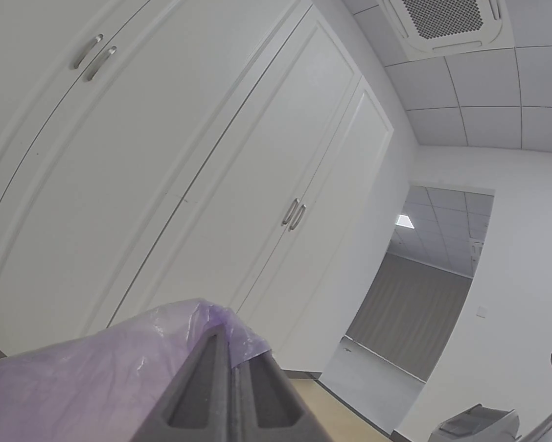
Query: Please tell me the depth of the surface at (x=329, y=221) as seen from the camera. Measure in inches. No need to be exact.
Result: I'd say 43 inches.
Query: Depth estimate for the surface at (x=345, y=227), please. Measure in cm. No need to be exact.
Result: Close to 118 centimeters.
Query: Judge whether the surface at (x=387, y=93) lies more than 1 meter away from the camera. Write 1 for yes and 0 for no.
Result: 1
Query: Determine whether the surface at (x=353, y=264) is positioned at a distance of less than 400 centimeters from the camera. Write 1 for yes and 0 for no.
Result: 1
